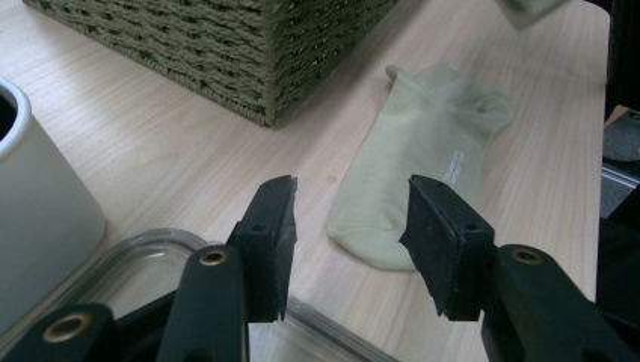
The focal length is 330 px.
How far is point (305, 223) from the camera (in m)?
0.176
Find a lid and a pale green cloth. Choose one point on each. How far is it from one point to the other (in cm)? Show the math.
Lid: pixel (135, 275), depth ≈ 15.1 cm
Pale green cloth: pixel (443, 115), depth ≈ 23.3 cm
Offset across the image ≈ 19.6 cm
Depth offset = 23.3 - 15.1 = 8.2 cm
Distance = sqrt(offset across the image^2 + depth offset^2) = sqrt(19.6^2 + 8.2^2) = 21.2 cm
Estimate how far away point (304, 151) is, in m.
0.206
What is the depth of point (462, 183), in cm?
20.3
